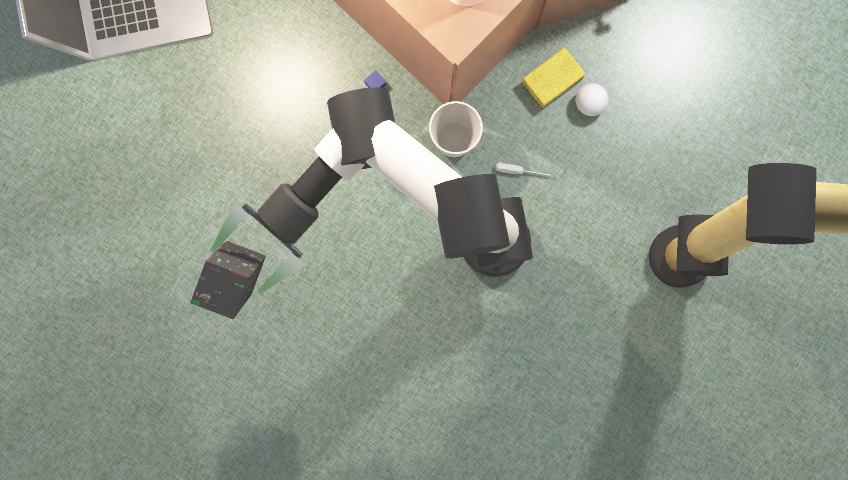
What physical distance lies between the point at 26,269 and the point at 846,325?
142.3 centimetres

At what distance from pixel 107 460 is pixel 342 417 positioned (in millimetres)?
407

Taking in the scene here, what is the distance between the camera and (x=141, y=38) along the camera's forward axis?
221.0cm

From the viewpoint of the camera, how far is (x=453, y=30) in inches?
74.91

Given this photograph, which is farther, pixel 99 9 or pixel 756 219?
pixel 99 9

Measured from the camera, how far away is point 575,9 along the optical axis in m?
2.18

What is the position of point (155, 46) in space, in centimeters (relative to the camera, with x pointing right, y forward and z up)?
(-47.3, 221.0, 34.1)

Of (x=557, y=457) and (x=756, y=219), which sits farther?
(x=557, y=457)

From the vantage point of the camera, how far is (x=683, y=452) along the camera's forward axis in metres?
2.14

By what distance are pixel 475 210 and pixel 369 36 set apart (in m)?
0.63

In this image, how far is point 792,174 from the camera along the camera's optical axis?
149.6 cm

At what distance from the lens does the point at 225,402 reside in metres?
2.15

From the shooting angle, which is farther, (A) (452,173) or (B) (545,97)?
(B) (545,97)

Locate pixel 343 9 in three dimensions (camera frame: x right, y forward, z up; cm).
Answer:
(-14.3, 222.5, 40.9)

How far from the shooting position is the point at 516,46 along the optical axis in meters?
2.22

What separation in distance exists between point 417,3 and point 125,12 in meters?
0.60

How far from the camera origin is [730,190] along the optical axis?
7.199 ft
